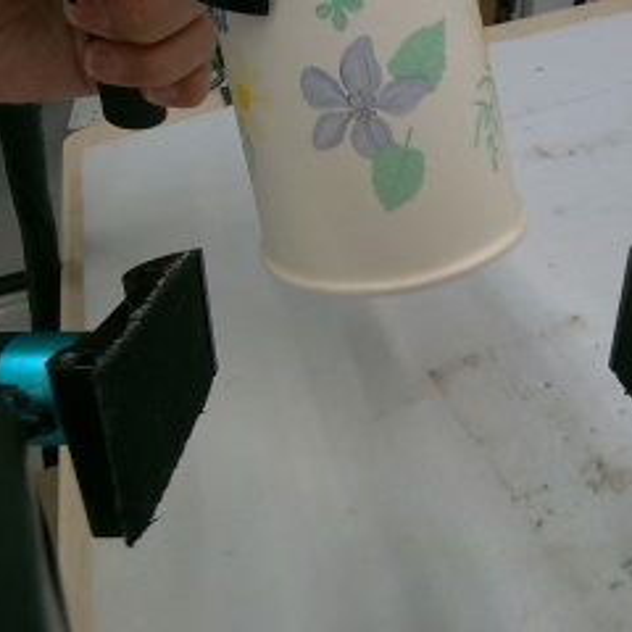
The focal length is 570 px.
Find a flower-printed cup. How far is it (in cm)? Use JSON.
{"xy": [391, 204], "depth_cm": 12.4}
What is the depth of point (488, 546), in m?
0.184
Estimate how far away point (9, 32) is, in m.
0.199
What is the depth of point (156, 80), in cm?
19.7
